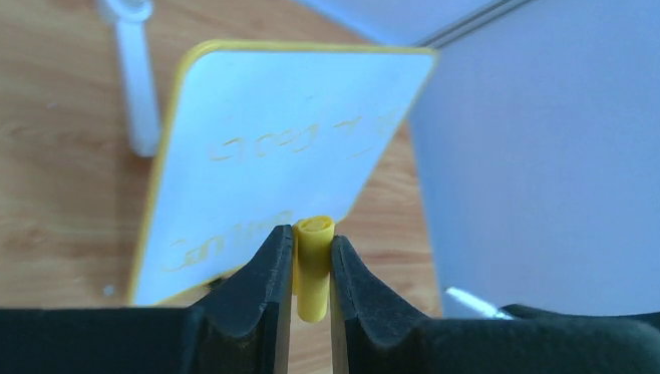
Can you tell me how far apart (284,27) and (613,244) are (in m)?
0.65

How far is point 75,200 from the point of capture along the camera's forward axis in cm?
41.0

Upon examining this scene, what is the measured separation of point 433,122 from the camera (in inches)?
38.51

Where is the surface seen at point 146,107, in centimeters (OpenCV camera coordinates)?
(-20.3, -8.8, 47.0)

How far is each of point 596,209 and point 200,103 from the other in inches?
28.14

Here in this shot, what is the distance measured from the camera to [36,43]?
42.0 centimetres

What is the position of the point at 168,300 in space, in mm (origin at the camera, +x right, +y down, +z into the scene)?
(-172, 120, 450)

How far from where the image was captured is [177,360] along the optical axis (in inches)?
1.31

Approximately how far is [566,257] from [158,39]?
0.74 metres

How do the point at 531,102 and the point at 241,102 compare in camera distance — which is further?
the point at 531,102

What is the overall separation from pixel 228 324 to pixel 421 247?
80.7 cm

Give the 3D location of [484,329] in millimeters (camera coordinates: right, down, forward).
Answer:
(12, 11, 34)

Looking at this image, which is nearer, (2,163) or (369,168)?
(2,163)

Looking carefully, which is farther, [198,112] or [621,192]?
[621,192]

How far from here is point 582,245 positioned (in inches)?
29.80

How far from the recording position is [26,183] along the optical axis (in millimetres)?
382

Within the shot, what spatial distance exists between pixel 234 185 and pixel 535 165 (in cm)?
64.5

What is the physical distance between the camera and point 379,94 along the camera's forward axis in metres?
0.47

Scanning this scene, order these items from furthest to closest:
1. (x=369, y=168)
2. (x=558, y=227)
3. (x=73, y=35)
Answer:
(x=558, y=227), (x=369, y=168), (x=73, y=35)

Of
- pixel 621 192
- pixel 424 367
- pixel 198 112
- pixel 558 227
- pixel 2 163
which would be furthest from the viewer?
pixel 558 227

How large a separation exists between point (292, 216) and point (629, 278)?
22.50 inches

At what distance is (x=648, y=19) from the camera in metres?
0.72

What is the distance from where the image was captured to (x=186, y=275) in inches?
16.66
